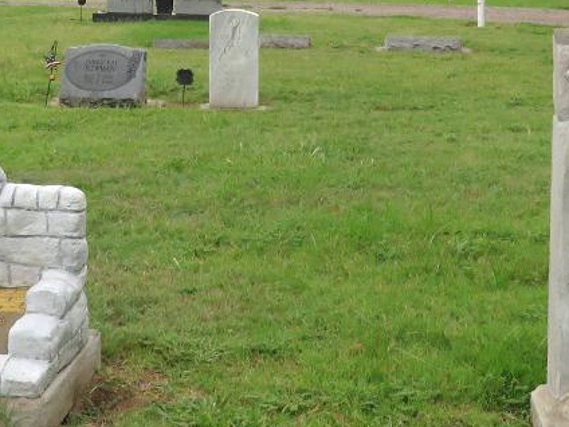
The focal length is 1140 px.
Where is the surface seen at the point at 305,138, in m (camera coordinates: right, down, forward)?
(0.20, -0.72, 10.97)

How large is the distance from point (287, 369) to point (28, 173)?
4759 millimetres

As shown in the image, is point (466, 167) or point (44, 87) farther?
point (44, 87)

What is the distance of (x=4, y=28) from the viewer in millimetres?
22312

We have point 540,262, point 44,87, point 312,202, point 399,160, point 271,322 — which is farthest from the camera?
point 44,87

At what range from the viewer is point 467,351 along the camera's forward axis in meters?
5.49

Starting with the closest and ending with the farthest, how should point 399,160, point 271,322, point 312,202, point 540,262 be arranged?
point 271,322, point 540,262, point 312,202, point 399,160

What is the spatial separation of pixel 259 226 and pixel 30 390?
343cm

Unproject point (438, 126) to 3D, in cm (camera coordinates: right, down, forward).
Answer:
(159, -90, 1184)

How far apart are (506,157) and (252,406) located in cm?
595

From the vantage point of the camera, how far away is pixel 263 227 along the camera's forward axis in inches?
306

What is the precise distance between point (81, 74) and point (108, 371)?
8363 mm

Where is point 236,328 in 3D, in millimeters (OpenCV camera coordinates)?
(-246, 592, 5887)

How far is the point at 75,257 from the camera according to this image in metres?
5.03

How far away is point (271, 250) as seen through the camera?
729 centimetres

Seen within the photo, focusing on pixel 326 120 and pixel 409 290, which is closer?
pixel 409 290

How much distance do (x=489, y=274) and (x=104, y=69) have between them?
7.41 m

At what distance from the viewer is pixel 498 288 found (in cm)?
662

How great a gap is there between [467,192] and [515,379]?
153 inches

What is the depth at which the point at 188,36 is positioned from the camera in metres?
20.5

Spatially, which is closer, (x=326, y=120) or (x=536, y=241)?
(x=536, y=241)

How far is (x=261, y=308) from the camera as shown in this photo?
20.3ft

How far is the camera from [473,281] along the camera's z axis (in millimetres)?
6720
